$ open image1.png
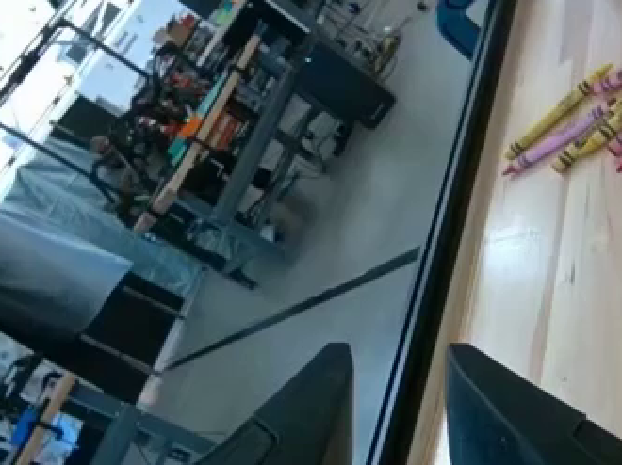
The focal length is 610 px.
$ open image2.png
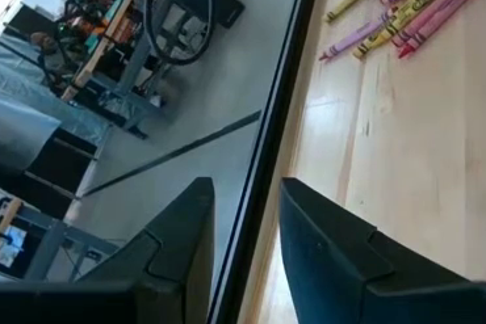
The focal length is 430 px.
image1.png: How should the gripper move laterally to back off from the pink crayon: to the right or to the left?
left

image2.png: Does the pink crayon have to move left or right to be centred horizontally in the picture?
left

